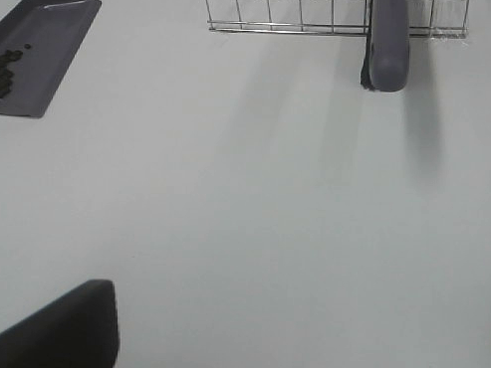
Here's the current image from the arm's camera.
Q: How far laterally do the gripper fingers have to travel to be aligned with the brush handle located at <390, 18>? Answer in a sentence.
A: The lateral shift required before the jaws line up with the brush handle located at <390, 18> is 6.1 centimetres right.
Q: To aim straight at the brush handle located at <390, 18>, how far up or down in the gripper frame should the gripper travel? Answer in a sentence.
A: According to the wrist camera, the brush handle located at <390, 18> sits relative to the claw's center line at 5.7 centimetres up.
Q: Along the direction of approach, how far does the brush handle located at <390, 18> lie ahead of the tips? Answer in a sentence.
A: The along-axis distance from the fingertips to the brush handle located at <390, 18> works out to 25.8 centimetres.
